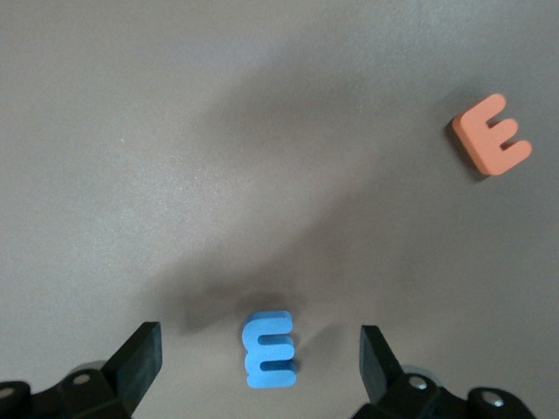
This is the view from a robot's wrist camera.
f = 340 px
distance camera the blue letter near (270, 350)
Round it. 16 cm
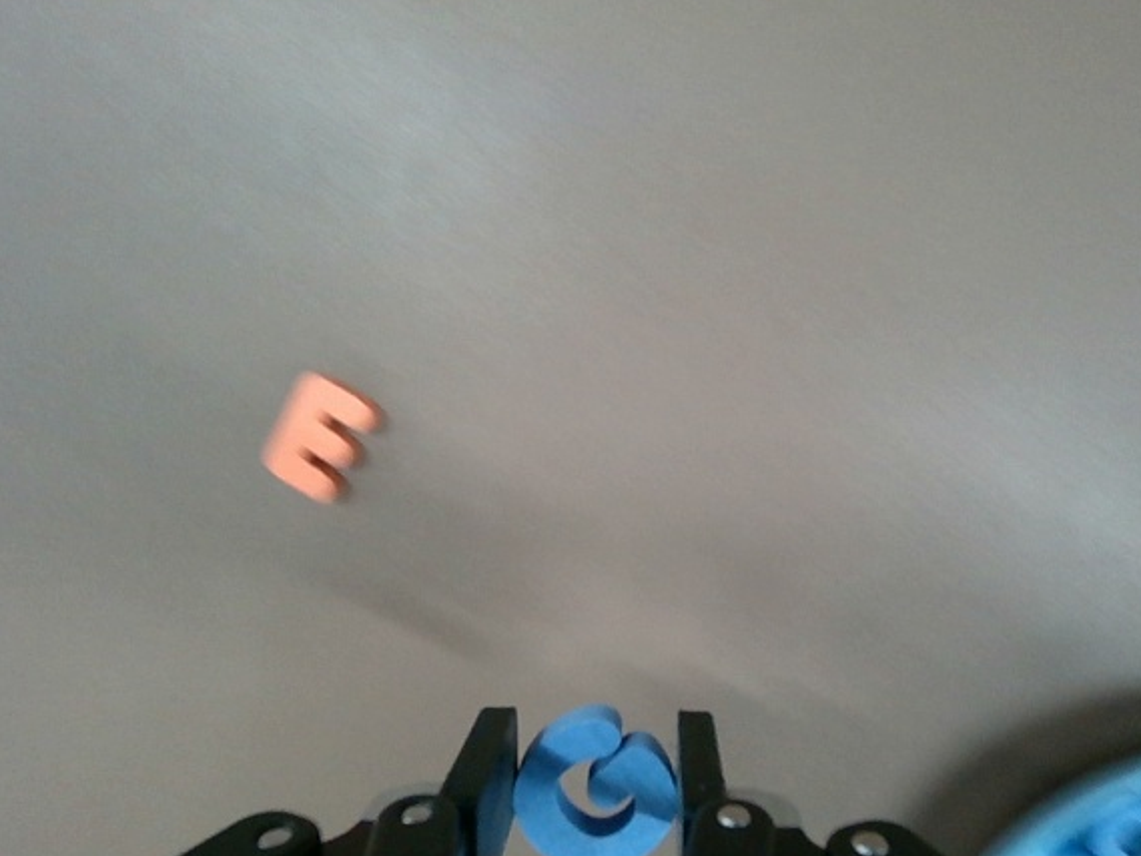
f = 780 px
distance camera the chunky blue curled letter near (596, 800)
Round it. 16 cm
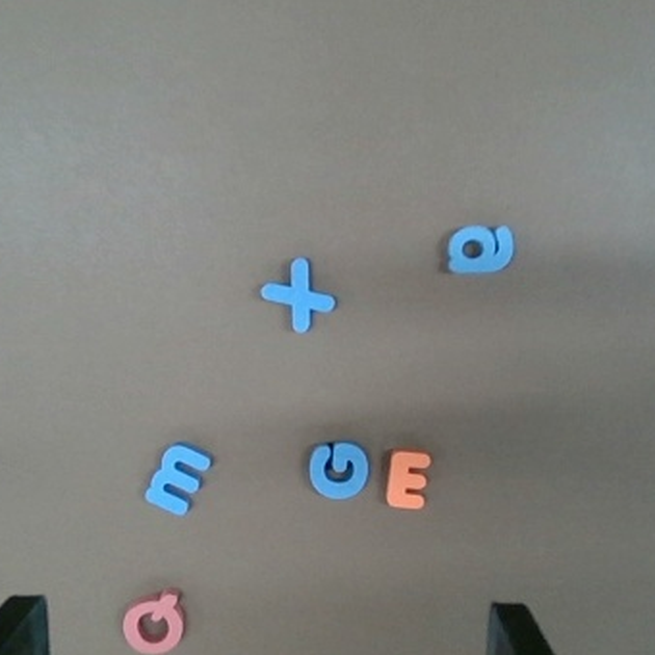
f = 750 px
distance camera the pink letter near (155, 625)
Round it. 42 cm
